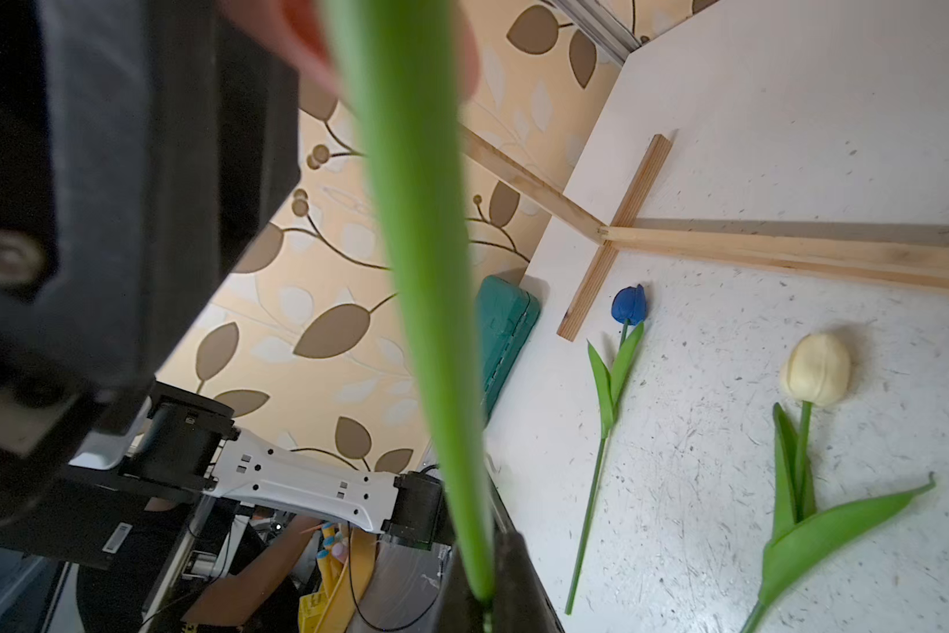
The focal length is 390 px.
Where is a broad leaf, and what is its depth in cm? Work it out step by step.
Pixel: (595, 359)
Edges: (596, 351), (609, 431)
Span in the image = √((609 - 596)² + (431 - 351)²) = 81 px
Real span ≈ 8.4 cm
Depth = focal length × real span / span in the image = 390 × 8.4 / 81 = 40.4 cm
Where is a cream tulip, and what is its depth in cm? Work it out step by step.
Pixel: (819, 366)
Edges: (808, 401), (828, 334)
Span in the image = √((828 - 808)² + (401 - 334)²) = 70 px
Real span ≈ 4.2 cm
Depth = focal length × real span / span in the image = 390 × 4.2 / 70 = 23.4 cm
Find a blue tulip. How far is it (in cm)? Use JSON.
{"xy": [630, 303], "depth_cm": 42.3}
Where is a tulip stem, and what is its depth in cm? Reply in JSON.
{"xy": [587, 524], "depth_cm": 39.9}
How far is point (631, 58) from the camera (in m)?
0.678
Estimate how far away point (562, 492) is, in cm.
45.1
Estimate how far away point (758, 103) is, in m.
0.394
